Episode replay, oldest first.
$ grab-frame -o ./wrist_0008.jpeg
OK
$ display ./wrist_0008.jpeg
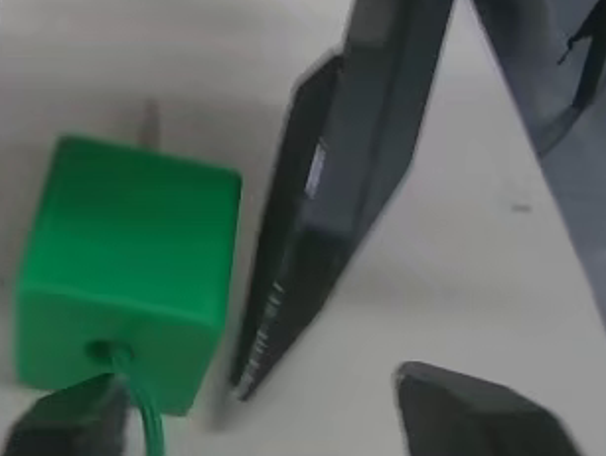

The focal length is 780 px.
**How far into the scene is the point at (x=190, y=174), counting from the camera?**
0.118 metres

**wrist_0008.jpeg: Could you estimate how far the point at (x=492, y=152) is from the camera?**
0.182 metres

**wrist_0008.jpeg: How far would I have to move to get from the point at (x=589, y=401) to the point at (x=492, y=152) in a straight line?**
0.062 metres

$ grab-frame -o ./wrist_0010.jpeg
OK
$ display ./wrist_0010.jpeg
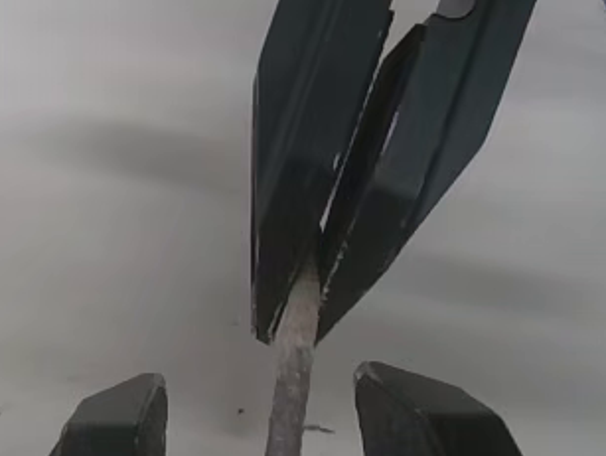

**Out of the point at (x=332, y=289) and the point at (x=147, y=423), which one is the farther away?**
the point at (x=332, y=289)

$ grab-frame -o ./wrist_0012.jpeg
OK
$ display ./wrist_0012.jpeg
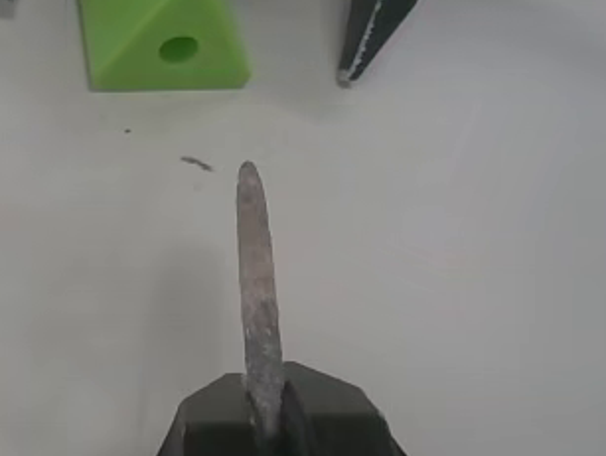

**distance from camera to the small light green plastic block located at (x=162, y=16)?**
0.141 metres

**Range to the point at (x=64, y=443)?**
0.112 metres

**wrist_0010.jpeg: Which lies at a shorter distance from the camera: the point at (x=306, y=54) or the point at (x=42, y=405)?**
the point at (x=306, y=54)

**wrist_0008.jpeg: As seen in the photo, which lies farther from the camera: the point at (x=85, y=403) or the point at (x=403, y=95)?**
the point at (x=403, y=95)

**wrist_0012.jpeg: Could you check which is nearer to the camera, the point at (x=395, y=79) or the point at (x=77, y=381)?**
the point at (x=77, y=381)

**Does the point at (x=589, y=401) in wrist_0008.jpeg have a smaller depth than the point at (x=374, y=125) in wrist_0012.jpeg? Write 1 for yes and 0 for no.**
1

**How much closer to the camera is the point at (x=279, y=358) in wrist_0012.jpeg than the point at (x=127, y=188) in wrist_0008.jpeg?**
0.021 metres

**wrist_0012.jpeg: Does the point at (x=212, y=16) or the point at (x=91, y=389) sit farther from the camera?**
the point at (x=212, y=16)

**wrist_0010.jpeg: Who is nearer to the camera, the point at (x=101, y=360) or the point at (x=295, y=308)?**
the point at (x=295, y=308)

